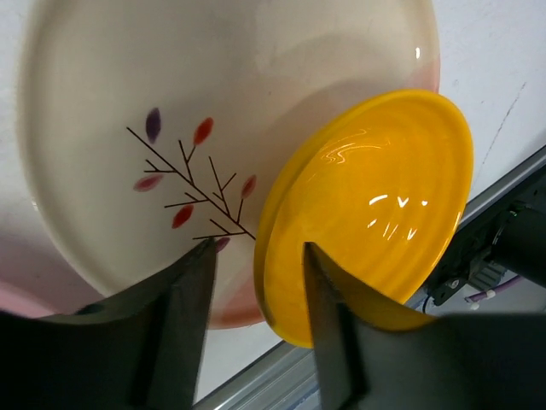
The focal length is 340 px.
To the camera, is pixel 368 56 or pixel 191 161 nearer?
pixel 191 161

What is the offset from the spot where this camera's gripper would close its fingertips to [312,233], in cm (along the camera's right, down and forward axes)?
(2.8, -0.4, 2.9)

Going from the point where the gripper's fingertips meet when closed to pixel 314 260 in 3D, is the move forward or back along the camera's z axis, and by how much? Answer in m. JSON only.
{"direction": "back", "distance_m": 0.032}

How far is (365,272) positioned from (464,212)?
0.566ft

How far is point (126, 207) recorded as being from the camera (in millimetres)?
140

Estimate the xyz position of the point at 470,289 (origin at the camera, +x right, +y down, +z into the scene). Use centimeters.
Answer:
(22.5, 9.4, 37.5)

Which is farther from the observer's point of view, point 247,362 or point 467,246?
point 467,246

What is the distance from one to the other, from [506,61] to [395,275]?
0.19m

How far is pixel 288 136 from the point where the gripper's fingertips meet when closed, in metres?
0.06

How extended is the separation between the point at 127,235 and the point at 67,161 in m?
0.04

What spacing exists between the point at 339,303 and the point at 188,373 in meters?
0.06

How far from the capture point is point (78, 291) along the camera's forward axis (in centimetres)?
14.8

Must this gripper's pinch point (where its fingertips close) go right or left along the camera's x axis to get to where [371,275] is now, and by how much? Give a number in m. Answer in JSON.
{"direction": "right", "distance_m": 0.063}

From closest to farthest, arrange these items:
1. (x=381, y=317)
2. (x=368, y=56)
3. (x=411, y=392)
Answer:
(x=411, y=392) < (x=381, y=317) < (x=368, y=56)

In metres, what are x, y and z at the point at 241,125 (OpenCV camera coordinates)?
(-0.014, -0.037, 0.152)

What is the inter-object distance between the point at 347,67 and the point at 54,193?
14.4cm

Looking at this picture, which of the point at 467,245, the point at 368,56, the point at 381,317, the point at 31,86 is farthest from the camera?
the point at 467,245

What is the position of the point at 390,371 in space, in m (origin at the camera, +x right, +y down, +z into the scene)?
(0.018, 0.025, 0.050)

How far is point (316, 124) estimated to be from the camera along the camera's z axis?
0.17 meters

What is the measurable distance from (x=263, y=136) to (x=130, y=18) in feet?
0.23

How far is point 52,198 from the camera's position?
0.13 meters

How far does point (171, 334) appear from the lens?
8.7cm

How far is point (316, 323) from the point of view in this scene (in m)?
0.11

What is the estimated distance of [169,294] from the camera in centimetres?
8.6

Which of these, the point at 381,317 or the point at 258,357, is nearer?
the point at 381,317

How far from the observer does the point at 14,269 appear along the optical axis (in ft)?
0.43

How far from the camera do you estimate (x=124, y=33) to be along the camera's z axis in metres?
0.12
